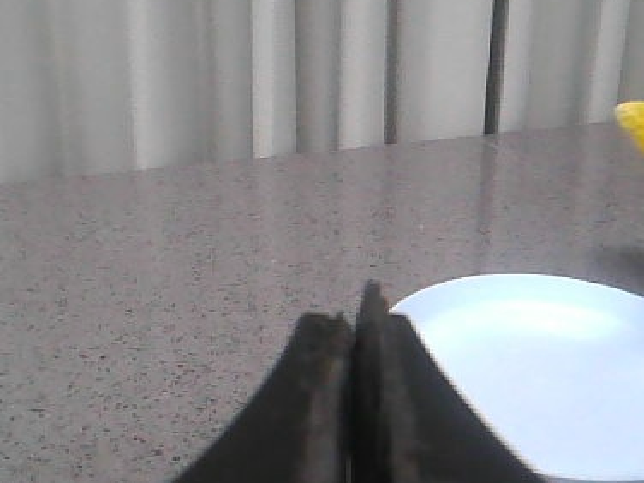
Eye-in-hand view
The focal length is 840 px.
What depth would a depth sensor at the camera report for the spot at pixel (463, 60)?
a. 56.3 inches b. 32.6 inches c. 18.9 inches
b
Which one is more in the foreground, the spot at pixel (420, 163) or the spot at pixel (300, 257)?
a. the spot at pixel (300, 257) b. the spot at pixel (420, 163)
a
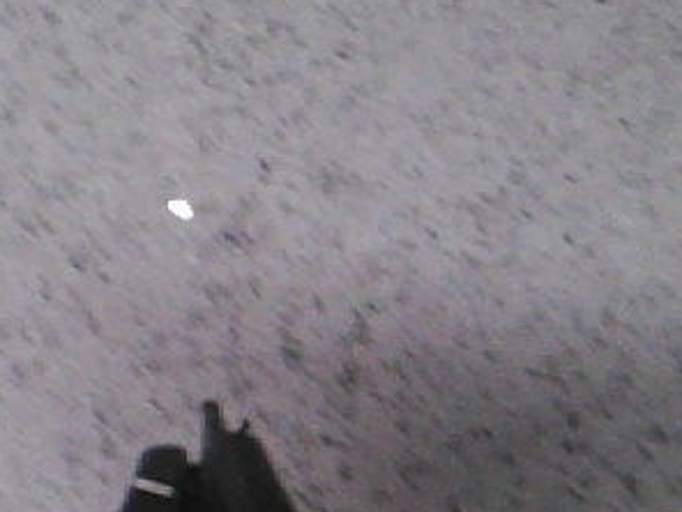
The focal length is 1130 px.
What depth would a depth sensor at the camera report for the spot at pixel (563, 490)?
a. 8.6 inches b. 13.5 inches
a
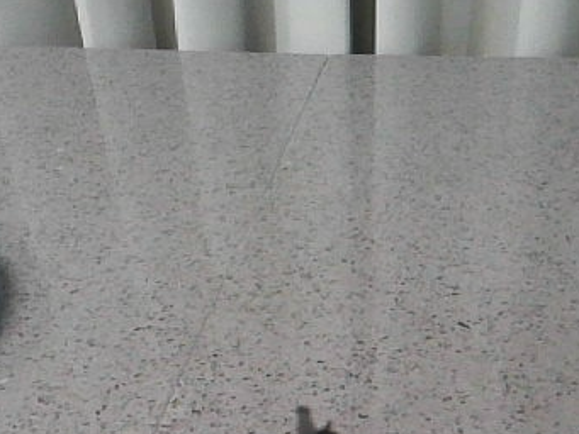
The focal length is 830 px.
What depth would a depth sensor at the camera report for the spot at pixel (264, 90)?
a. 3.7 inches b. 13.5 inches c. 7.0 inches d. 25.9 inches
d
